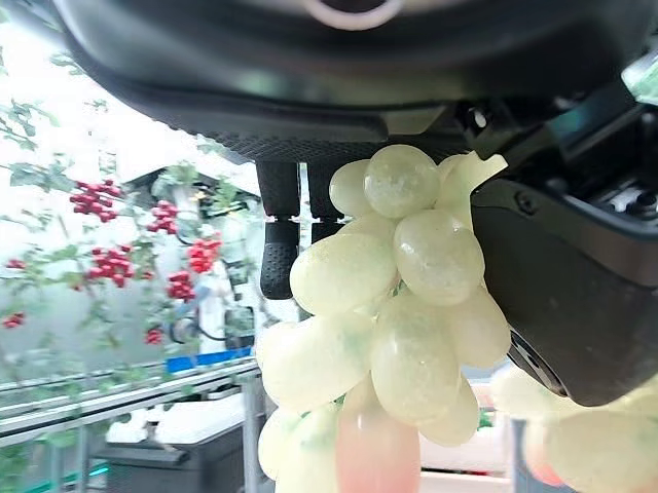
<question>Is the point at (322,350) more remote from the camera than the point at (234,72)?</question>
<answer>yes</answer>
<question>Is the point at (641,365) more remote from the camera than the point at (315,211)?</question>
<answer>no</answer>
<question>Is the point at (381,472) more remote from the camera than the point at (345,146)?</question>
<answer>no</answer>
<question>Depth estimate for the point at (614,350), please. In centimeters, please.</question>
<answer>6.6 cm</answer>
<question>What distance separates the point at (614,350) from the point at (315,211)? In centimeters, please.</question>
<answer>11.2 cm</answer>
